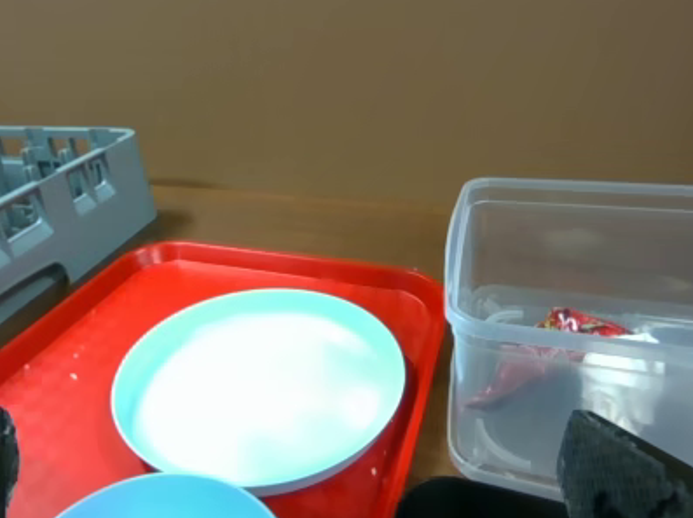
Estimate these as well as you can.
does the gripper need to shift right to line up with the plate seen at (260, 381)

No.

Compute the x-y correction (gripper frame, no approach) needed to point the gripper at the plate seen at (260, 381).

0.020 m left; 0.177 m down.

